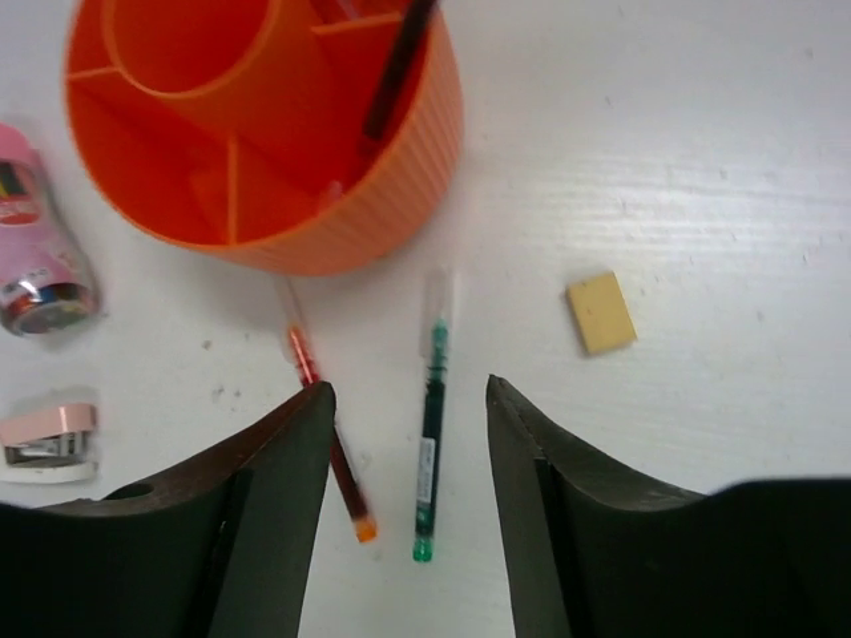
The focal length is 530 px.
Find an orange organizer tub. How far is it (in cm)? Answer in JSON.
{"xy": [217, 112], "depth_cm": 17.1}
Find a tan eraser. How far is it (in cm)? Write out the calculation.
Position in the image: (599, 305)
Edge pixels: (589, 279), (613, 348)
Span in pixels = √((613 − 589)² + (348 − 279)²) = 73 px
Actual span ≈ 3.3 cm
Depth = focal length × actual span ÷ span in pixels = 530 × 3.3 ÷ 73 = 24.0 cm
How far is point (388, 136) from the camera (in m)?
0.193
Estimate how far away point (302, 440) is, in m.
0.110
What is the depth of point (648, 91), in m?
0.244
